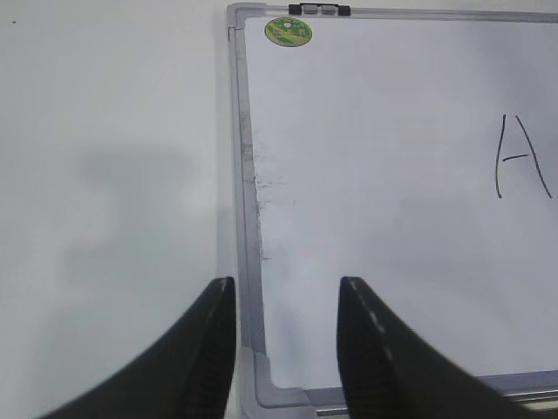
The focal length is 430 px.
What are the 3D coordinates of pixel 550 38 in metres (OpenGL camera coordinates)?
(0.336, 0.193, -0.536)

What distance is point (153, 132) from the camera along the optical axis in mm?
410

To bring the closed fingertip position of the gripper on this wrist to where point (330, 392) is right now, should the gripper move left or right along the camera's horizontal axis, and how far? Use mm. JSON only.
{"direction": "right", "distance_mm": 31}

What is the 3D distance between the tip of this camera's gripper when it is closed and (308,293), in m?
0.208

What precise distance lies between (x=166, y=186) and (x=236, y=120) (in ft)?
0.319

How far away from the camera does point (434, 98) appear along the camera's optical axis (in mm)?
458

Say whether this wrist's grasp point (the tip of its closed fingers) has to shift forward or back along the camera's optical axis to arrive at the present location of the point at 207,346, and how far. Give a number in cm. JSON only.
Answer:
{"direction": "back", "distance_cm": 3.7}

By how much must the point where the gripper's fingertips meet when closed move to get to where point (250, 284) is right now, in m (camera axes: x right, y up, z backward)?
(-0.024, -0.032, -0.205)

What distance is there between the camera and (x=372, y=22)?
52.6 cm

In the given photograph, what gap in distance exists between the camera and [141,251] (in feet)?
1.116

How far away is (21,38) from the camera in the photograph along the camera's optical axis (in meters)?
0.467

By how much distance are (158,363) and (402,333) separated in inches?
1.87

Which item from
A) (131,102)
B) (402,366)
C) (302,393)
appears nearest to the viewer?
(402,366)

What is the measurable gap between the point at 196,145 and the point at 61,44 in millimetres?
206

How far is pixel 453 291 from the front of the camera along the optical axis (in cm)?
33.4

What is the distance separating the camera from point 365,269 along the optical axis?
338 millimetres

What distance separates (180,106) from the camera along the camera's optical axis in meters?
0.431

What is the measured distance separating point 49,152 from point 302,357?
283 mm

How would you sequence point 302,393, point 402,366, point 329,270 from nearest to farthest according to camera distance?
point 402,366, point 302,393, point 329,270

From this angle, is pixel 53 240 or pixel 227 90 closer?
pixel 53 240

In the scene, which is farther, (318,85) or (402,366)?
(318,85)

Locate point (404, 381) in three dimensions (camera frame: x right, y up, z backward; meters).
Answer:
(0.020, -0.030, -0.070)

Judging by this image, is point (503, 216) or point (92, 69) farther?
point (92, 69)

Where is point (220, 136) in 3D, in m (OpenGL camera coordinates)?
(-0.057, 0.056, -0.413)

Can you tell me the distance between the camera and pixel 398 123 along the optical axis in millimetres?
433

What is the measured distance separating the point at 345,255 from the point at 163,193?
164 mm

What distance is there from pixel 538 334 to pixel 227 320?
0.308 m
